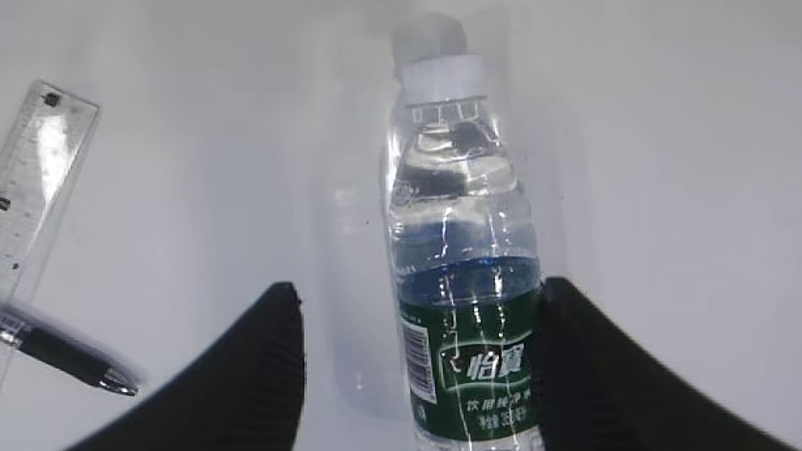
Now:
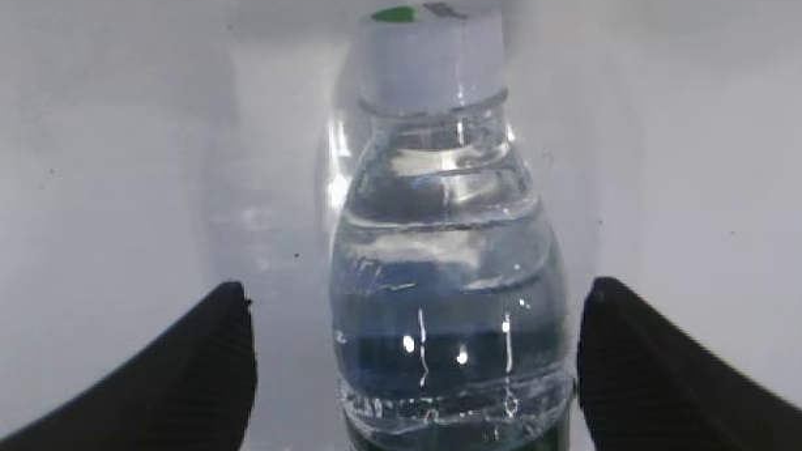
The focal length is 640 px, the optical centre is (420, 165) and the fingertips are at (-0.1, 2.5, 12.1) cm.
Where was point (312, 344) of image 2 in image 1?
[375, 288]
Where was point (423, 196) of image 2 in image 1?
[439, 151]
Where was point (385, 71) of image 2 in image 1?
[419, 82]
